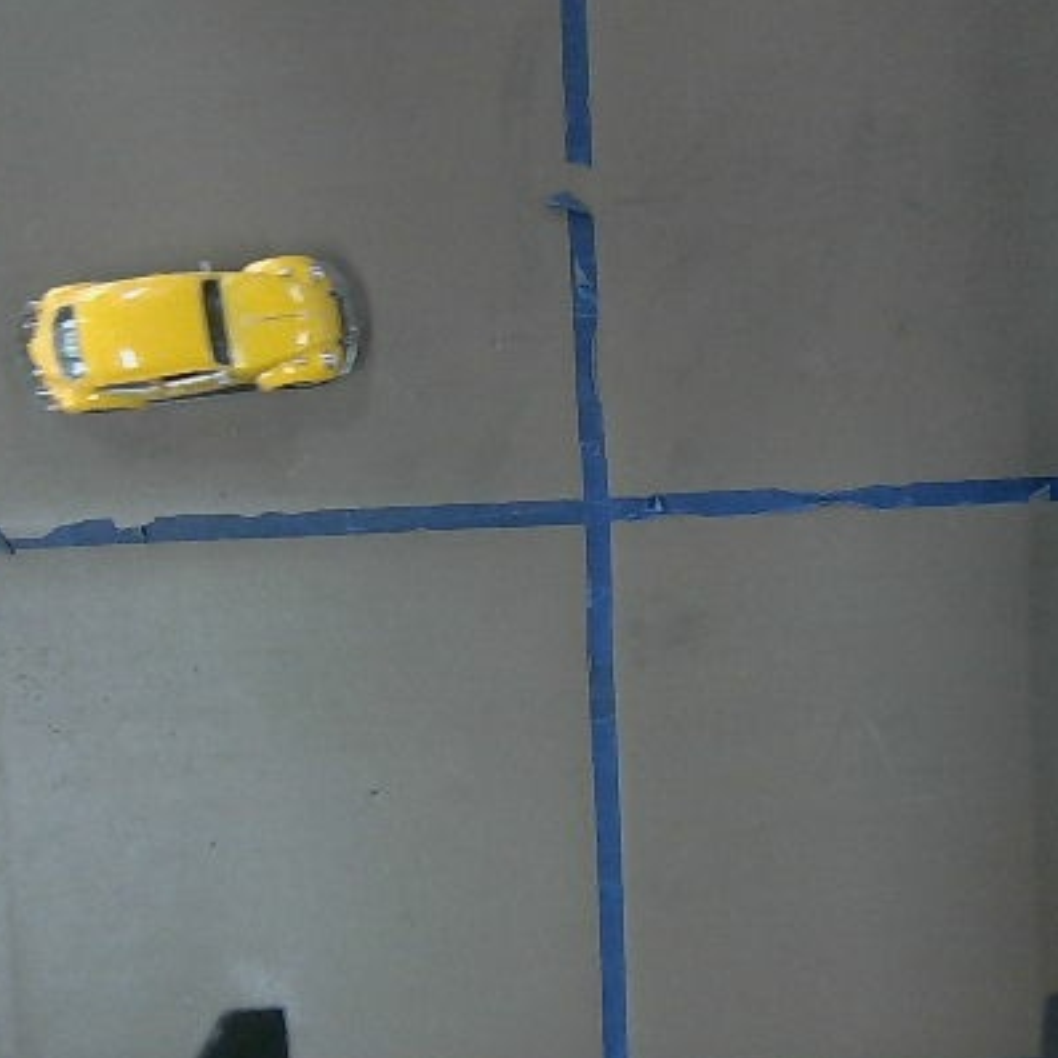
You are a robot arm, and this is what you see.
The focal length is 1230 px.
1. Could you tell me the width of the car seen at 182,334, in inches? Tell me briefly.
I'd estimate 1.8 in.
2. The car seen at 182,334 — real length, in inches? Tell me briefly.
It's 4.9 in long.
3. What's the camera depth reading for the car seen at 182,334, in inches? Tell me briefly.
Approximately 18.1 in.
